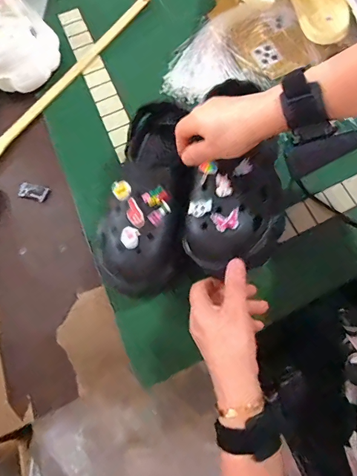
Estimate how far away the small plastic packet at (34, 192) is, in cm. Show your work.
Edge pixels: (18, 188), (49, 196)
Actual span ~ 4.6 cm
Span in pixels = sqrt((49 - 18)**2 + (196 - 188)**2) = 32 px
Focal length ~ 360 px
Depth = focal length * actual span / span in pixels = 360 * 4.6 / 32 = 51.7 cm
